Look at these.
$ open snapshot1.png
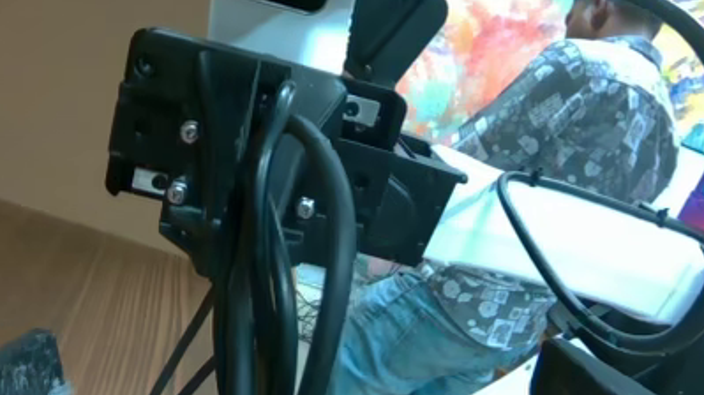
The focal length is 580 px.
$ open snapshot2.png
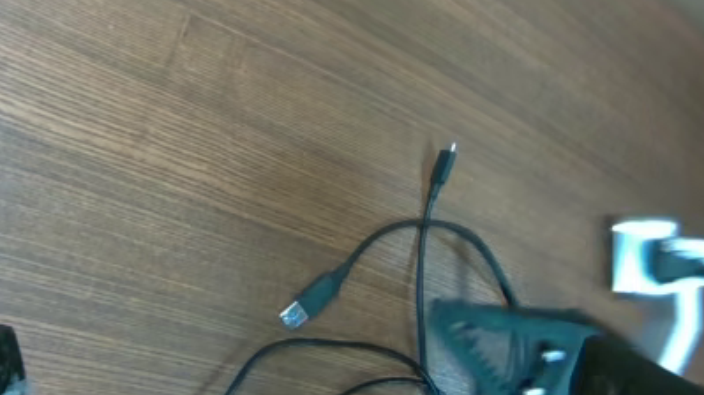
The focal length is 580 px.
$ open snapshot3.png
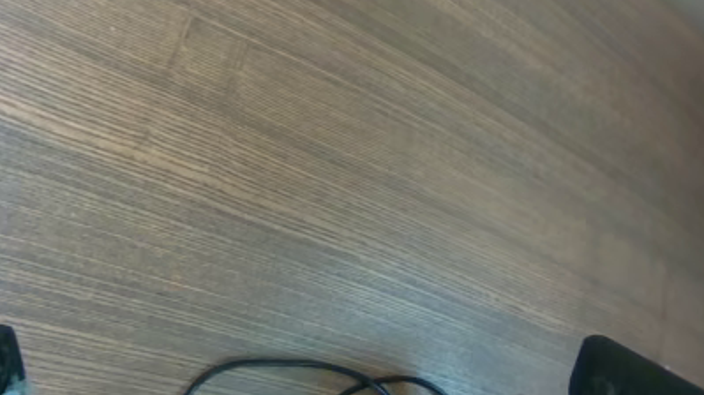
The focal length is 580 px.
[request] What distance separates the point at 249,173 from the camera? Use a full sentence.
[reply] Seen from the camera, the point at 249,173 lies at a depth of 33.4 centimeters.
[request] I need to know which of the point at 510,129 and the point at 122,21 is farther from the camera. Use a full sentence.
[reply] Between the point at 510,129 and the point at 122,21, the object deeper in the scene is the point at 510,129.
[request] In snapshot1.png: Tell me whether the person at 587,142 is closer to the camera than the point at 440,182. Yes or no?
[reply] No.
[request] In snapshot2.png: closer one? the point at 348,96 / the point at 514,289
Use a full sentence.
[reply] Between the point at 514,289 and the point at 348,96, the nearer to the camera turns out to be the point at 348,96.
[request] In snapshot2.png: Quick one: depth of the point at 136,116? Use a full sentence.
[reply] Looking through the camera, the point at 136,116 is about 30.0 centimeters away.
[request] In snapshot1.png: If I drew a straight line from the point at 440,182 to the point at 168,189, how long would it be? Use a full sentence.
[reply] The point at 168,189 lies at a distance from the point at 440,182 of about 14.6 centimeters.
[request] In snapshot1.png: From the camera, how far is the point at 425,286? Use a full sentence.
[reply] The camera is separated from the point at 425,286 by 117.9 centimeters.
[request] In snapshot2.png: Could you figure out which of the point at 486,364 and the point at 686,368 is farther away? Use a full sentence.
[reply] In terms of distance to the camera, between the point at 486,364 and the point at 686,368 the larger belongs to the point at 686,368.
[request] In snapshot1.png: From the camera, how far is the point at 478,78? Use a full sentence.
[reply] The image puts the point at 478,78 at a depth of 228.4 centimeters.
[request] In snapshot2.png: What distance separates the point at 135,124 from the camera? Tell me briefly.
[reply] The point at 135,124 sits 29.9 centimeters from the camera.
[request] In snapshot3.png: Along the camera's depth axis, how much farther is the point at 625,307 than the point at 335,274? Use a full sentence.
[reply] Relative to the point at 335,274, the point at 625,307 is further back by 15.9 centimeters.
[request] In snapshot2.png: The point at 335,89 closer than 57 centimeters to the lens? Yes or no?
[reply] Yes.
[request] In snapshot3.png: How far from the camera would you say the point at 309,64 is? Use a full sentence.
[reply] Looking through the camera, the point at 309,64 is about 36.8 centimeters away.
